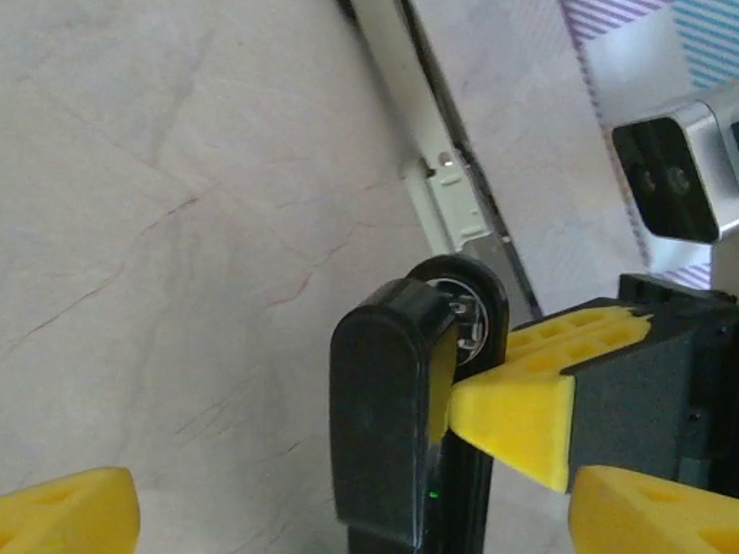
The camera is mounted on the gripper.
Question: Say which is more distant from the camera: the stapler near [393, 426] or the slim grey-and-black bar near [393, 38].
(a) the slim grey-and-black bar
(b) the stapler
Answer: a

